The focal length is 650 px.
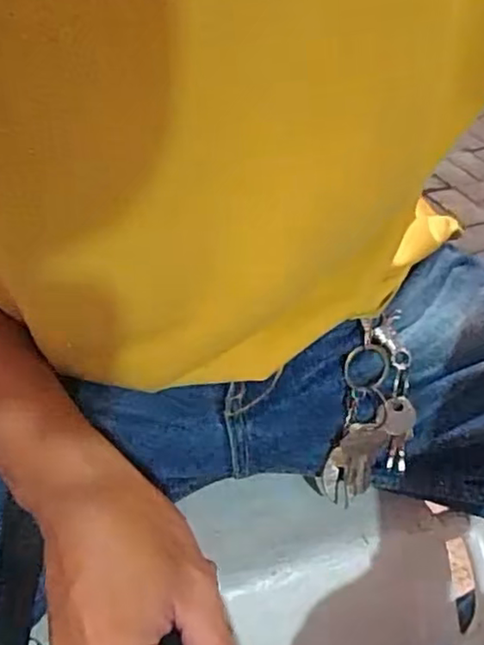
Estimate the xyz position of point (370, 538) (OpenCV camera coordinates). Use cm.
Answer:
(8.3, 14.0, 41.9)

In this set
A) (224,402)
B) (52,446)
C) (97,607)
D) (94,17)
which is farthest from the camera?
(224,402)

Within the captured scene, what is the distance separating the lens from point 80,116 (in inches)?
8.57

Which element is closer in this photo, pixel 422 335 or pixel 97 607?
pixel 97 607

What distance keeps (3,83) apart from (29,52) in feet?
0.047

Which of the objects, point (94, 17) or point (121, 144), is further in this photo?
point (121, 144)

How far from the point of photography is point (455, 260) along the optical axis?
44.6 cm

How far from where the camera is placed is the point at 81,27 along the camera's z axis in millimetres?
199

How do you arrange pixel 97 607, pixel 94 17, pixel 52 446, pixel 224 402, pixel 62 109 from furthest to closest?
pixel 224 402, pixel 52 446, pixel 97 607, pixel 62 109, pixel 94 17

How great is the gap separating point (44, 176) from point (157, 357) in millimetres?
100

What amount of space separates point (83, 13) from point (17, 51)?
2.6cm

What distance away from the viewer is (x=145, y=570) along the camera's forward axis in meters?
0.260

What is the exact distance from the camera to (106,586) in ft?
0.824

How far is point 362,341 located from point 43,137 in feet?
0.761

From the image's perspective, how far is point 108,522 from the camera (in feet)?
0.873

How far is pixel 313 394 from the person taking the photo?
15.39 inches

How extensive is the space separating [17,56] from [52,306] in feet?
0.338

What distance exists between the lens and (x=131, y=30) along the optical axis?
19.8cm

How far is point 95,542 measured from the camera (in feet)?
0.861

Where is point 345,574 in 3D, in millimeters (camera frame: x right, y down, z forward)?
(66, 160, 409)

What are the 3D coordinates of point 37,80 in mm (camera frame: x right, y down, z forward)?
(-67, -79, 210)

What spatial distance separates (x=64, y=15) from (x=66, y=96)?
2.5 cm
